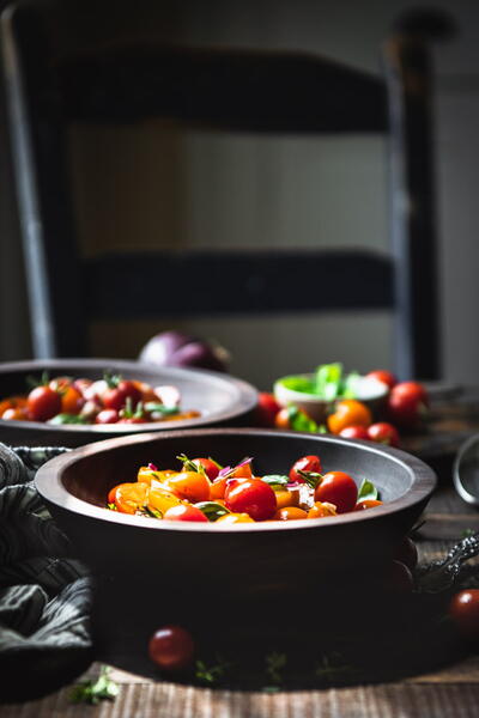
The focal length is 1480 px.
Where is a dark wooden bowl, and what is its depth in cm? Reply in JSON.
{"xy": [234, 543], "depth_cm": 75.9}
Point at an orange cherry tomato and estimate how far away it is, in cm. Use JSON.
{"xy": [189, 486], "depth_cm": 83.3}
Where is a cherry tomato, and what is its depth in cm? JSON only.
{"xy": [250, 498], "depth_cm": 81.3}
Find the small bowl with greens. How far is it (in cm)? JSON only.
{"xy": [328, 390], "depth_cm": 130.0}
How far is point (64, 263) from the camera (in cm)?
161.2
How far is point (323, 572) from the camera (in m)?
0.782
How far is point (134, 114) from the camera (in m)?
1.670
